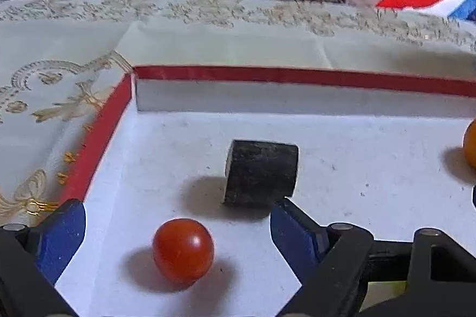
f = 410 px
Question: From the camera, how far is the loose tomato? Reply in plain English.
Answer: Close to 157 mm.

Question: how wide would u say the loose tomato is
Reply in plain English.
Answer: It's about 26 mm across.

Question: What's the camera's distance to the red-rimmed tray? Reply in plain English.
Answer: Estimated at 272 mm.

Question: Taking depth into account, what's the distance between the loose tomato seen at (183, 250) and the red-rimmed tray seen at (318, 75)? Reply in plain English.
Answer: I'd say 170 mm.

